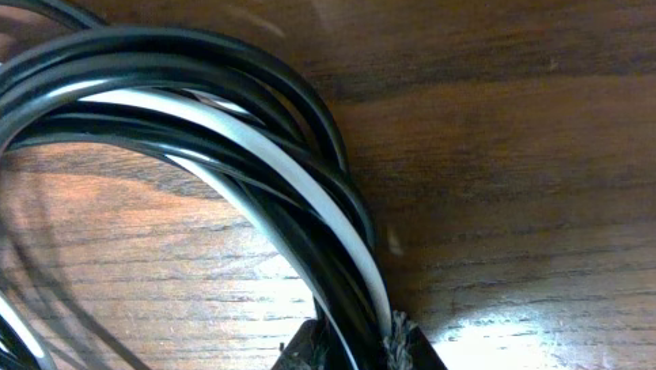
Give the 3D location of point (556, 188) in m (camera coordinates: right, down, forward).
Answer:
(0.039, 0.001, 0.074)

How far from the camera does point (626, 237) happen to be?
0.240ft

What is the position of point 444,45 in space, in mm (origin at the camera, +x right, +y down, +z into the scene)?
(19, -22, 71)

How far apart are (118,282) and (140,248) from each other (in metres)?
0.014

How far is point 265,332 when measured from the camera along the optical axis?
10.4cm

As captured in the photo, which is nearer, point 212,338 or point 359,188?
point 359,188

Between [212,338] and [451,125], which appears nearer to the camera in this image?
[451,125]

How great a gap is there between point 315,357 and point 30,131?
2.80 inches

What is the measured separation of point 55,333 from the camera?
0.125 m

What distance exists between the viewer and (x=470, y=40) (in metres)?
0.069

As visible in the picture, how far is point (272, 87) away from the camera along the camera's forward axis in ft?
0.258

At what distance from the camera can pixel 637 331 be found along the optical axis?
7.9 cm

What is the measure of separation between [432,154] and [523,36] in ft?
0.077

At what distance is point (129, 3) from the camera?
0.270ft

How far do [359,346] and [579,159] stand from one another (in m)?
0.050

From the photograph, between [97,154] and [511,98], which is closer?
[511,98]

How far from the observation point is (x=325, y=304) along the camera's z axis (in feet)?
0.267

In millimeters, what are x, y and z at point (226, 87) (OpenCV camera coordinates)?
(-17, -17, 77)

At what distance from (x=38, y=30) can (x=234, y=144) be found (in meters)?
0.048

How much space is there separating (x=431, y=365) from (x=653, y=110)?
5.2 centimetres

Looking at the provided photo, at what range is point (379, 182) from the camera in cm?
8.2
